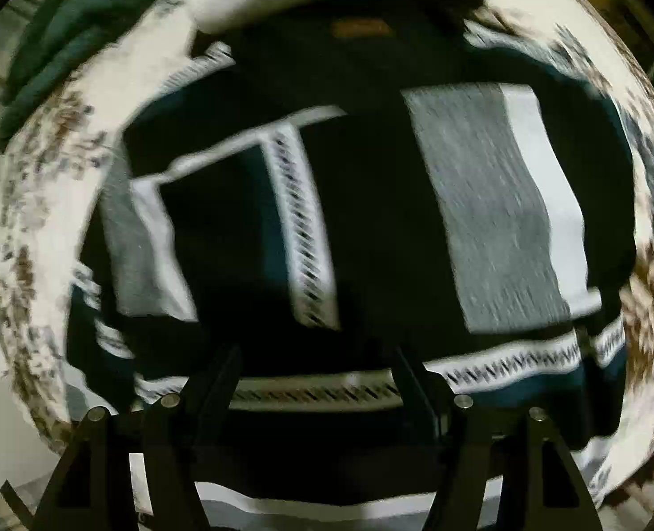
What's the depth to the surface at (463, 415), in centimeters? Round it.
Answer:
7 cm
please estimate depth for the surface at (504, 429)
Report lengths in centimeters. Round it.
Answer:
6 cm
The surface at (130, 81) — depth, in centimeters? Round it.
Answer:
27 cm
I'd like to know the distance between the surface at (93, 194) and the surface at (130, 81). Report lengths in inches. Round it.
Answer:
8 in
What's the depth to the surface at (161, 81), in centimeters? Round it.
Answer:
25 cm
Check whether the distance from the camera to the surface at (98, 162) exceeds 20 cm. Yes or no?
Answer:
Yes
